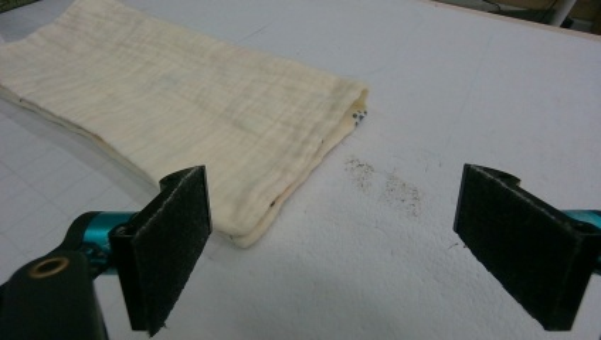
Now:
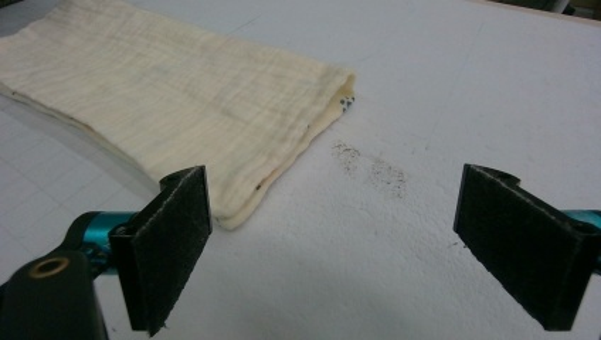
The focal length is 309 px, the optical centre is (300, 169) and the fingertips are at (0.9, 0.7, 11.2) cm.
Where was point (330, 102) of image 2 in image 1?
[344, 117]
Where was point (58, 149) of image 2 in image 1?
[66, 159]
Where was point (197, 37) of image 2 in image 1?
[207, 46]
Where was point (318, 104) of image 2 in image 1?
[332, 118]
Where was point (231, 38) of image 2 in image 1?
[242, 48]
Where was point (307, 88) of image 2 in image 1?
[320, 101]
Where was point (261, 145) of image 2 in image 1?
[274, 159]
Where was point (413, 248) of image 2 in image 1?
[430, 269]
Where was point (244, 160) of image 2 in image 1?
[257, 176]
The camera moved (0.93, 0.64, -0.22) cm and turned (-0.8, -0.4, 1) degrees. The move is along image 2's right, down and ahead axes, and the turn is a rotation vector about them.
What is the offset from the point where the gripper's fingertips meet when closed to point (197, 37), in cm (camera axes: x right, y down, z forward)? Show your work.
Same point in image 1: (207, 46)
Lens distortion: small
With the camera's turn undone = (207, 46) rotated by (0.8, 0.4, -1) degrees = (207, 43)
Parallax in x = 207 - 197 = 10 px
Pixels from centre = 207 - 300 = -93 px
Depth = (focal length * move right - pixels from centre * move ahead) / parallax = (309 * 0.93 - (-93) * (-0.22)) / 10 = (287.37 - 20.46) / 10 = 266.91 / 10 = 26.7 cm
Right of the camera = (x - centre x) * depth / focal length = (197 - 300) * 26.7 / 309 = -8.9 cm
Down from the camera = (y - centre y) * depth / focal length = (37 - 169) * 26.7 / 309 = -11.4 cm
From the fingertips = (right, down, depth) - fingertips = (-8.9, -11.4, 26.7) - (0.9, 0.7, 11.2) = (-9.8, -12.1, 15.5) cm
Would the fingertips close on that exact spot? no
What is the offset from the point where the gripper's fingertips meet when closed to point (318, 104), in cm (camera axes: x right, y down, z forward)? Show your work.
Same point in image 1: (332, 118)
Lens distortion: small
With the camera's turn undone = (332, 118) rotated by (0.8, 0.4, -1) degrees = (333, 113)
Parallax in x = 333 - 318 = 15 px
Pixels from centre = 333 - 300 = 33 px
Depth = (focal length * move right - pixels from centre * move ahead) / parallax = (309 * 0.93 - 33 * (-0.22)) / 15 = (287.37 - (-7.26)) / 15 = 294.63 / 15 = 19.6 cm
Right of the camera = (x - centre x) * depth / focal length = (318 - 300) * 19.6 / 309 = 1.1 cm
Down from the camera = (y - centre y) * depth / focal length = (104 - 169) * 19.6 / 309 = -4.1 cm
From the fingertips = (right, down, depth) - fingertips = (1.1, -4.1, 19.6) - (0.9, 0.7, 11.2) = (0.2, -4.8, 8.4) cm
Would the fingertips close on that exact spot? no
